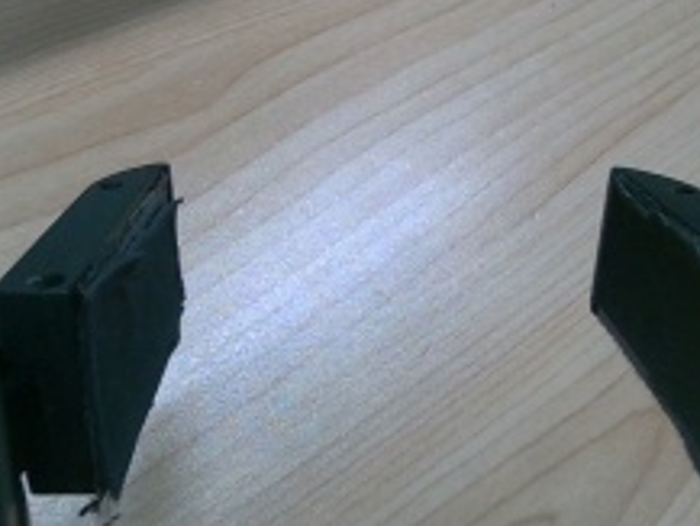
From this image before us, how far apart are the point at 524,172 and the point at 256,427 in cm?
9.8

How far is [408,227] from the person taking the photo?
17.0 cm

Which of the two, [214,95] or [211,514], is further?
[214,95]

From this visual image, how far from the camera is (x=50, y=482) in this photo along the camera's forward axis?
0.261 ft

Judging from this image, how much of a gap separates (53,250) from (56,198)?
0.080 m

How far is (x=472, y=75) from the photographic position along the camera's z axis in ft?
0.653

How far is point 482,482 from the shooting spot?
0.146 metres

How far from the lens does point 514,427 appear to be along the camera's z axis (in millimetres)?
153

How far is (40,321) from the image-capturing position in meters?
0.072

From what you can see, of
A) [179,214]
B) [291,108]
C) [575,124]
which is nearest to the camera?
[179,214]

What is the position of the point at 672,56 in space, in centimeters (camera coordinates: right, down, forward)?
(10.5, -6.7, 22.4)

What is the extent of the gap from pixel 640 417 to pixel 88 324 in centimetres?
13.0

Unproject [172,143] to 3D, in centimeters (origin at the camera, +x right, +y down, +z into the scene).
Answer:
(-4.2, -2.9, 16.6)

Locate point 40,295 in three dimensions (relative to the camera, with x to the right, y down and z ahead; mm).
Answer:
(-32, 3, 71)

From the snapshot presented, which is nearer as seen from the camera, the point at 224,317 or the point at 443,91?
the point at 224,317

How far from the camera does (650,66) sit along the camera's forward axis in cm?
21.9

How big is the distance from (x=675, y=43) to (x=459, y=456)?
0.162 metres

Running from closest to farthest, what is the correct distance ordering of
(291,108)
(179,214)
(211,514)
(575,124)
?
(211,514), (179,214), (291,108), (575,124)

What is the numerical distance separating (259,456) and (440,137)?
3.75 inches

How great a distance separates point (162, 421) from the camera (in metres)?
0.137

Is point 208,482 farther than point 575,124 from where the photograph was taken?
No

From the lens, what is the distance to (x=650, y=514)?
0.150 m

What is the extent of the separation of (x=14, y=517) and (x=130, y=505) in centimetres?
8.0
